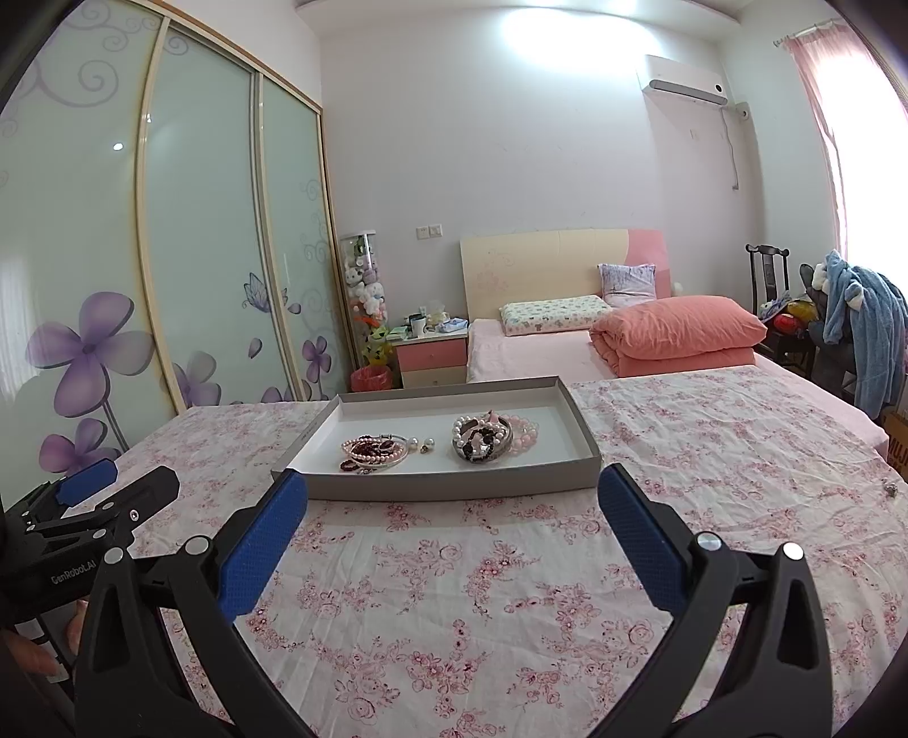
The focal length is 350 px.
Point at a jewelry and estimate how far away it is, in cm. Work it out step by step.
Position in the image: (480, 439)
Edges: (452, 443), (512, 431)
Size in the image = √((512 − 452)² + (443 − 431)²) = 61 px
True size ≈ 6.7 cm
Depth = focal length × true size ÷ size in the image = 350 × 6.7 ÷ 61 = 38.4 cm
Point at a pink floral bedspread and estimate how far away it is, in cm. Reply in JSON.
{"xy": [509, 616], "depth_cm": 18.3}
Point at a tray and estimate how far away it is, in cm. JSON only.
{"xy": [521, 472], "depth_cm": 28.7}
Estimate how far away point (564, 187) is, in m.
2.107
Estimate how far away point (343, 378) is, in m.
2.350
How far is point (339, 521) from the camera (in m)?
0.291
